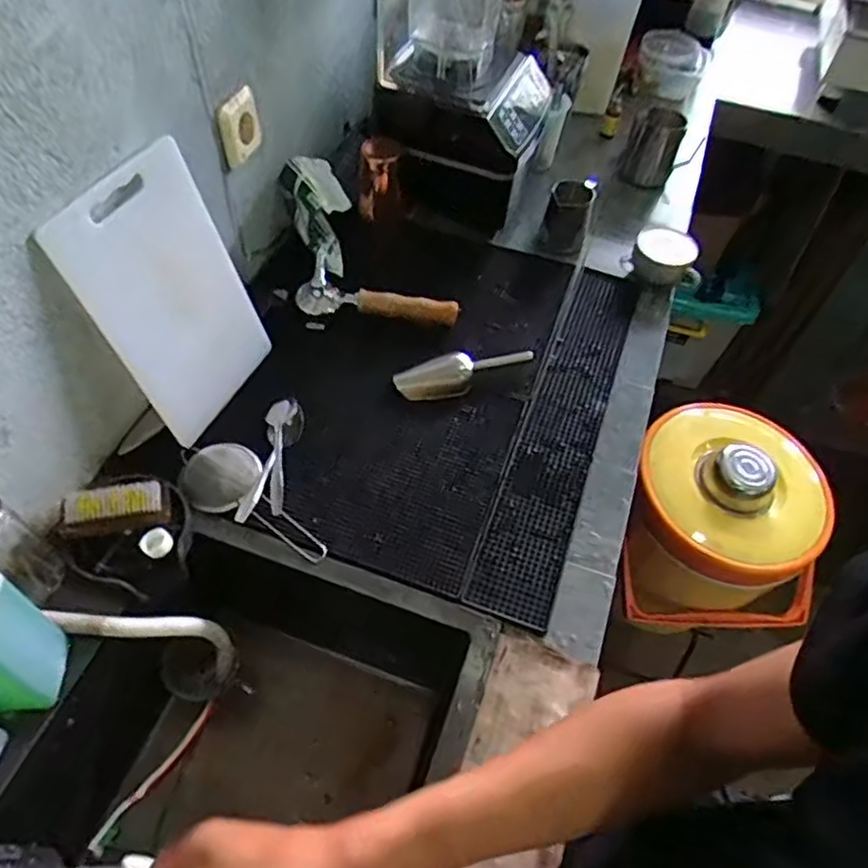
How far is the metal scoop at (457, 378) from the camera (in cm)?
88.2
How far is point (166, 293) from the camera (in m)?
0.732
